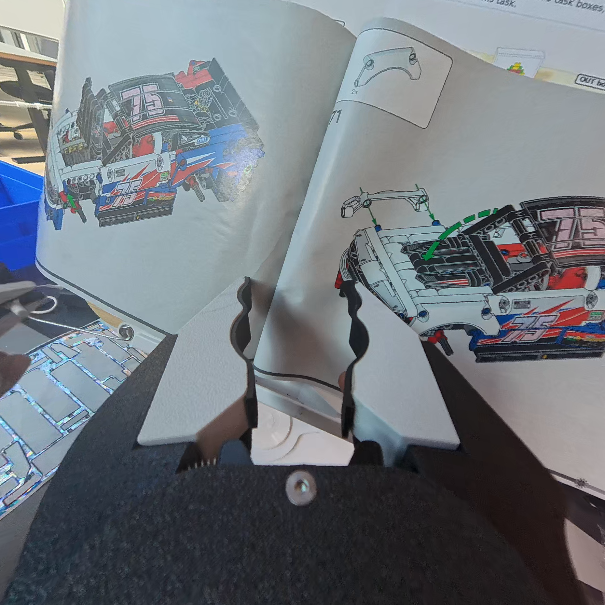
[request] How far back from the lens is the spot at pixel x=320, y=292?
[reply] 148 millimetres
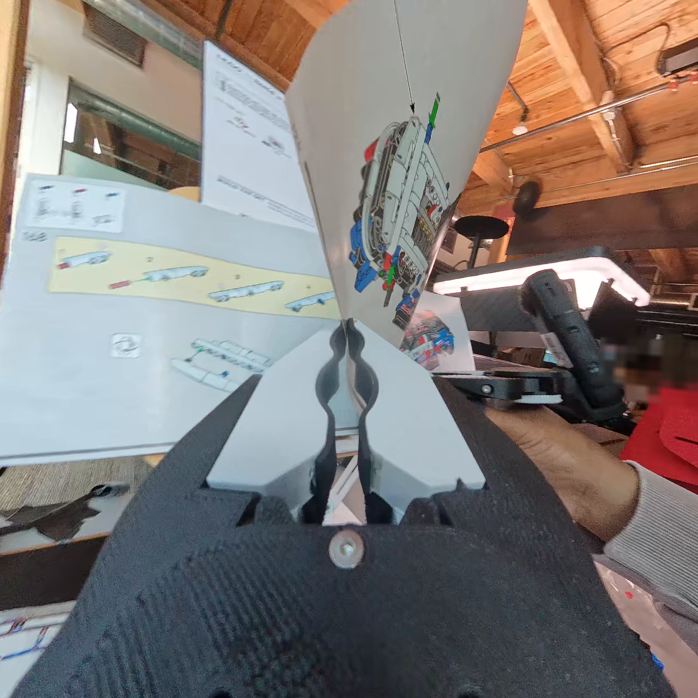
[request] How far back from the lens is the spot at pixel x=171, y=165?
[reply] 3857 millimetres
